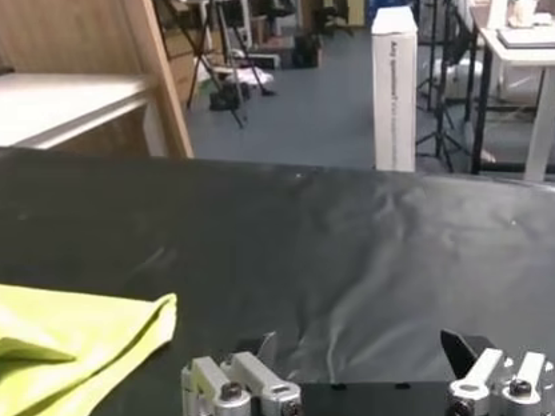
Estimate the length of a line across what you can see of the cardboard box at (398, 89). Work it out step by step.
Actual size ~ 10.9 cm
Edges: (374, 89), (415, 89)
Size in the image = 415 - 374 = 41 px
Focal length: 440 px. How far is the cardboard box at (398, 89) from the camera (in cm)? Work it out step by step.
Depth = focal length * actual size / size in the image = 440 * 10.9 / 41 = 117.0 cm
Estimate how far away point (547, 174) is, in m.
2.41
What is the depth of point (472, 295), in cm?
38.9
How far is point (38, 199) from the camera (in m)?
0.59
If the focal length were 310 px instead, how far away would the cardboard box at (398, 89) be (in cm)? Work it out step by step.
Depth = focal length * actual size / size in the image = 310 * 10.9 / 41 = 82.4 cm
